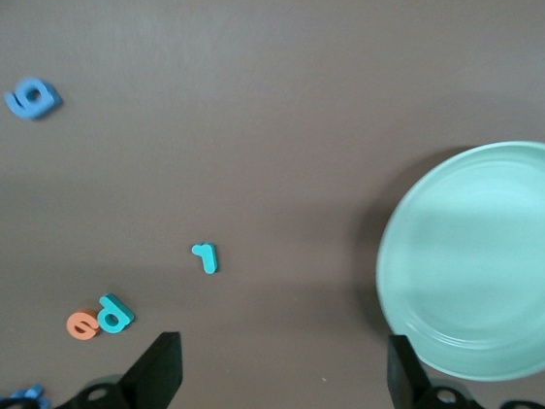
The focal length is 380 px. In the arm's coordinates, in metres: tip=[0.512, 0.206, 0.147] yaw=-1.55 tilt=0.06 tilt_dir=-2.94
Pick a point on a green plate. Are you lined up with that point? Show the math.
Green plate: pixel (498, 260)
Going straight down, the gripper lands at: (296, 248)
Gap right in the picture ≈ 0.171 m
Gap up in the picture ≈ -0.013 m
Picture right, in the arm's axes = (cos(yaw), sin(yaw)) = (cos(-1.55), sin(-1.55)) = (0.021, -1.000)
Picture up, in the arm's axes = (-sin(yaw), cos(yaw)) = (1.000, 0.021)
Move = gap right × picture right + gap up × picture up = 0.171 × (0.021, -1.000) + (-0.013) × (1.000, 0.021) = (-0.009, -0.171) m
Goal = tip + move = (0.512, 0.206) + (-0.009, -0.171) = (0.503, 0.035) m
Distance to move = √((-0.009)² + (-0.171)²) = 0.171 m
Lined up (within 0.02 m)? 0.171 ≥ 0.02, so no
